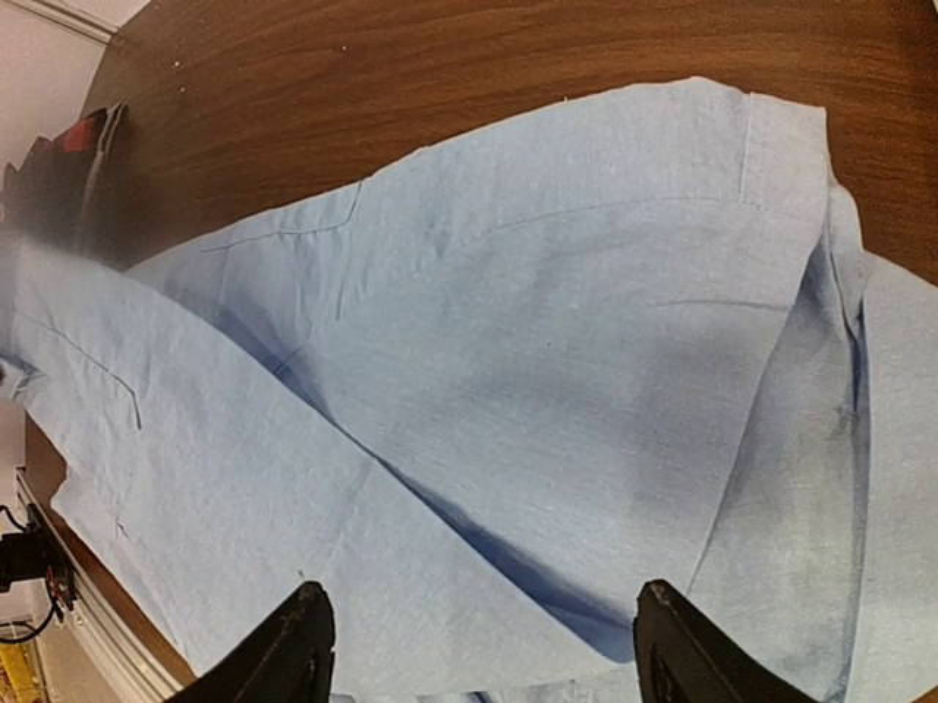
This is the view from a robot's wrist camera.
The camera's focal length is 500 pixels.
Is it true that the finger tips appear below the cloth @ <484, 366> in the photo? yes
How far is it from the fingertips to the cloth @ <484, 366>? 9cm
